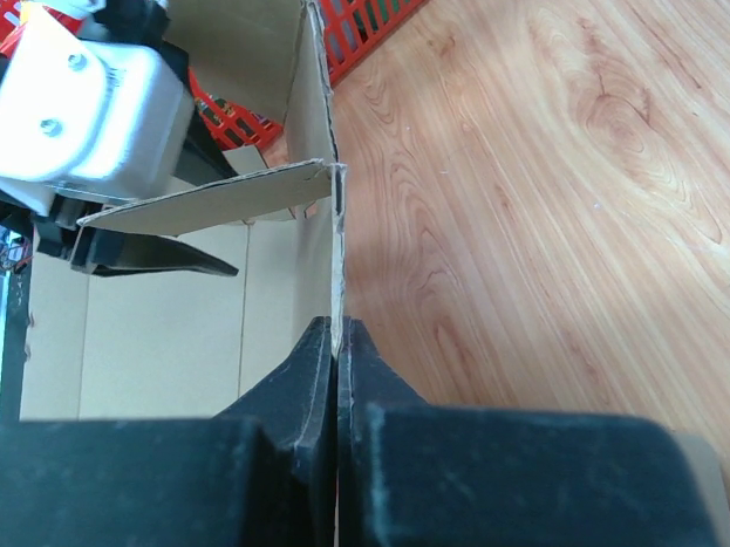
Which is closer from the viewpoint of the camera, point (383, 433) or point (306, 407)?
point (383, 433)

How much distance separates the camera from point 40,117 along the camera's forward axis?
132mm

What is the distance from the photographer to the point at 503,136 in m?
0.440

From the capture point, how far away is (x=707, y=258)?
1.152 feet

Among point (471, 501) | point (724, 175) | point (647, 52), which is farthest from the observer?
point (647, 52)

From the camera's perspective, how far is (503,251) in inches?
15.83

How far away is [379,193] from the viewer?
46.2cm

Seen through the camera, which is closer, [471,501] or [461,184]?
[471,501]

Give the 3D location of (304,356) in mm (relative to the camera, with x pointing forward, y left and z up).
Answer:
(109, 13, -18)

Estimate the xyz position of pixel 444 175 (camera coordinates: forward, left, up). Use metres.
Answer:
(0.446, -0.069, 0.087)

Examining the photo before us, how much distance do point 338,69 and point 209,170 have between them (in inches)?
12.08

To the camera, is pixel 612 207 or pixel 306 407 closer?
pixel 306 407

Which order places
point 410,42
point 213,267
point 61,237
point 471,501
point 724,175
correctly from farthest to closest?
point 410,42 → point 724,175 → point 213,267 → point 61,237 → point 471,501

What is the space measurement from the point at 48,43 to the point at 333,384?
0.124m

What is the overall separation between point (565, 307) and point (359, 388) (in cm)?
31.4

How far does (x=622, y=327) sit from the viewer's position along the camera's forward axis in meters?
0.353

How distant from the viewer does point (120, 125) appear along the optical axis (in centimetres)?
13.2

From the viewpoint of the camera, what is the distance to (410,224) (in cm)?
43.9

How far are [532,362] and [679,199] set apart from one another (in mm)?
158

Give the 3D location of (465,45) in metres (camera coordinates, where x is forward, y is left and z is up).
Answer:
(0.492, -0.097, 0.222)

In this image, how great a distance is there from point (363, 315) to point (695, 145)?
11.00 inches

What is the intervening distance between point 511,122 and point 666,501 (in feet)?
1.472

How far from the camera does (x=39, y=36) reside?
13.4 cm
